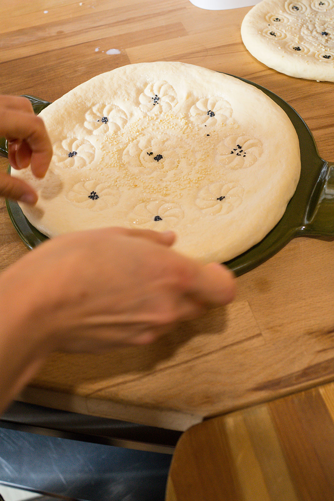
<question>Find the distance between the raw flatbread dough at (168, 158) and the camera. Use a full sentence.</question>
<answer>Measured from the camera, the raw flatbread dough at (168, 158) is 47.5 cm away.</answer>
